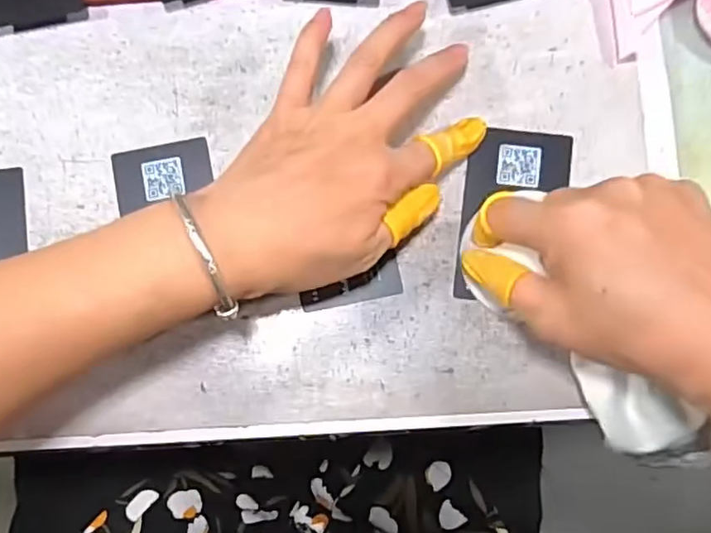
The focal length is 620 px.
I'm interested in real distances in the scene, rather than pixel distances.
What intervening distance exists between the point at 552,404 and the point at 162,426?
188 millimetres

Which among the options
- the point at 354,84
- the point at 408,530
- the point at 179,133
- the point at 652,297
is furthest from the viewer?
the point at 408,530

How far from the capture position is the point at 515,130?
0.327m

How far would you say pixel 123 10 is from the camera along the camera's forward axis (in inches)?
12.70

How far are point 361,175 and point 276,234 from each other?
0.045m

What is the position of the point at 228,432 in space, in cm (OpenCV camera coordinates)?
(-6.3, 8.2, 29.3)

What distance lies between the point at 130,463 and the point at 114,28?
0.974 feet

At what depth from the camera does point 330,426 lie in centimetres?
29.6

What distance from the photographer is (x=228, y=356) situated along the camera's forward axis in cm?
29.8

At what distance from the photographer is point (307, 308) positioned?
30.4 centimetres

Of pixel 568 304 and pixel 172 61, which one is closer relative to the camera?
pixel 568 304

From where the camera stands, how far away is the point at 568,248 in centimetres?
24.8

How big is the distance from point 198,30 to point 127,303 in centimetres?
17.1

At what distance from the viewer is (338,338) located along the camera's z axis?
0.304 meters

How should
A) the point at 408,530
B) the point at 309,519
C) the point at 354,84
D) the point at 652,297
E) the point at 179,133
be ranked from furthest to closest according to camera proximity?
the point at 408,530
the point at 309,519
the point at 179,133
the point at 354,84
the point at 652,297

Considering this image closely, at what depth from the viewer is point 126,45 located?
1.051ft

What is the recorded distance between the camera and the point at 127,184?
0.308m

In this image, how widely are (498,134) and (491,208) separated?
0.207 ft

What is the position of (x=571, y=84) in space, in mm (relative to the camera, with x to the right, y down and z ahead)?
(106, -90, 333)

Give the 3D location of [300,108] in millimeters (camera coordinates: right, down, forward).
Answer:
(-26, -70, 283)

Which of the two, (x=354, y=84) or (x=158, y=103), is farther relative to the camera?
(x=158, y=103)

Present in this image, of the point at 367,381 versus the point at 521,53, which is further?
the point at 521,53

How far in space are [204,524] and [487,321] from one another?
0.702 feet
